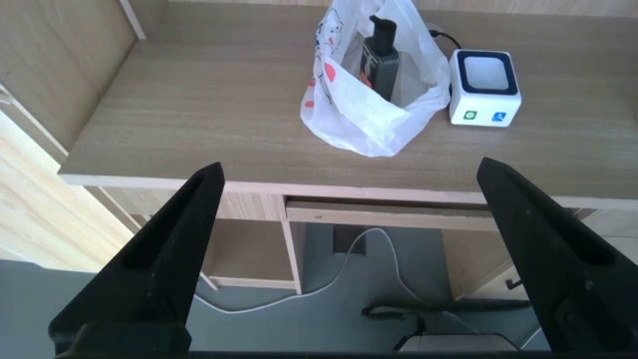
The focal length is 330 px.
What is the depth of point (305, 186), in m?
0.462
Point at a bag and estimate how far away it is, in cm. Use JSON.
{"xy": [369, 126], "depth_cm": 43.6}
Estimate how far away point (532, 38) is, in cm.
67.2
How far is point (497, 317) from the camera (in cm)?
103.3
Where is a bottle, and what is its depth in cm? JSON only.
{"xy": [380, 56], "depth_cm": 46.8}
